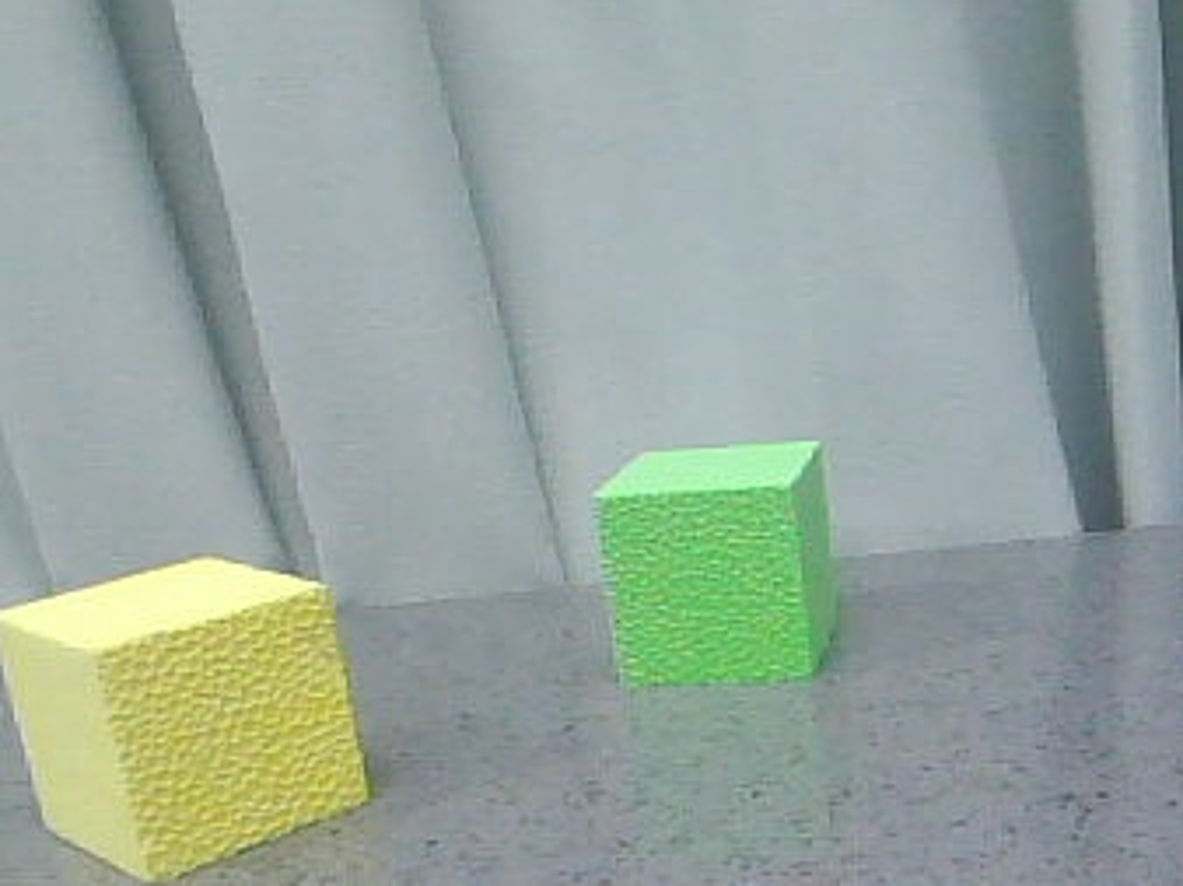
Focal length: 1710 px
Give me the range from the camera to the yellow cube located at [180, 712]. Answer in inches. 16.2 inches
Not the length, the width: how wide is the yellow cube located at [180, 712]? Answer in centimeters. 8.6 centimeters
